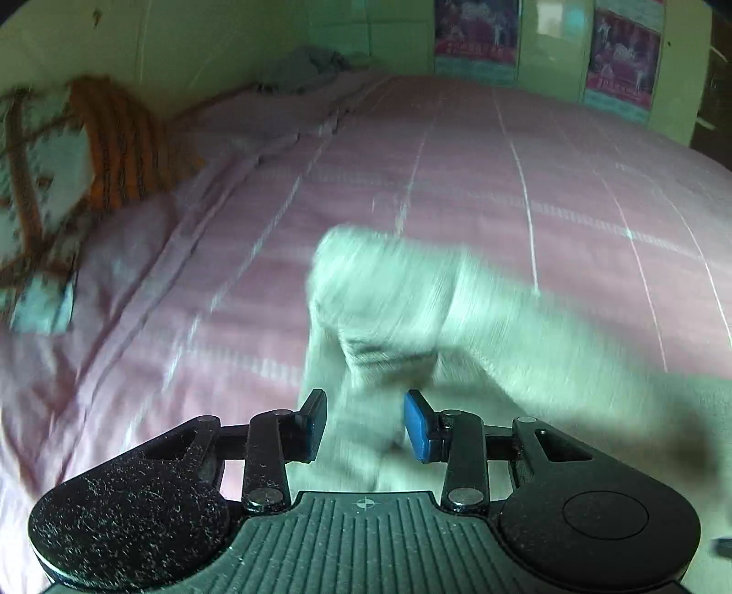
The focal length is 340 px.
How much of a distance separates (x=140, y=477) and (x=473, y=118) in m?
0.752

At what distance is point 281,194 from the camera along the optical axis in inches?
16.39

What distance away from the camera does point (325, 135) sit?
20.72 inches

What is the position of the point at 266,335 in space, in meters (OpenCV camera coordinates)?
(-0.090, 0.014, 0.279)

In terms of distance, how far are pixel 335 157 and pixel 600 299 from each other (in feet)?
1.323

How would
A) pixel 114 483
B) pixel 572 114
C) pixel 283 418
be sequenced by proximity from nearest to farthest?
pixel 114 483 < pixel 283 418 < pixel 572 114

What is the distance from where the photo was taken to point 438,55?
128.1cm

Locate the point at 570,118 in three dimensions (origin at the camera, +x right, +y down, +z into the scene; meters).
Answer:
(0.518, -0.526, 0.664)

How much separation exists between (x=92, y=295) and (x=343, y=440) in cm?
33.6

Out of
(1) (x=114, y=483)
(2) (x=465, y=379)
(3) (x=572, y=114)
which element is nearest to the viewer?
(1) (x=114, y=483)

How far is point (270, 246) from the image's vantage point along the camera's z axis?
1.165 feet

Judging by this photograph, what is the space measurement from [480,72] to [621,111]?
795 mm

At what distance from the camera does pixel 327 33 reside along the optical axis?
1273 mm

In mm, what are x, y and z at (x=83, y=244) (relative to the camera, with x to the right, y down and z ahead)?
(-373, -96, 313)

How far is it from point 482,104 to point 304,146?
483 millimetres

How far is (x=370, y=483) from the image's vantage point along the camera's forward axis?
0.591 ft

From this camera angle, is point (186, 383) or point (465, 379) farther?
point (186, 383)

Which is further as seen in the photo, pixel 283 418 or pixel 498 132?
pixel 498 132

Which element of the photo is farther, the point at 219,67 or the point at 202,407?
the point at 219,67

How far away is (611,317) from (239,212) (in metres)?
0.446

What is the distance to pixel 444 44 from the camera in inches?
48.11

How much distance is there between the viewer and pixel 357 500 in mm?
61

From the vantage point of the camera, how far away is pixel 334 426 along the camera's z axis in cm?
19.8
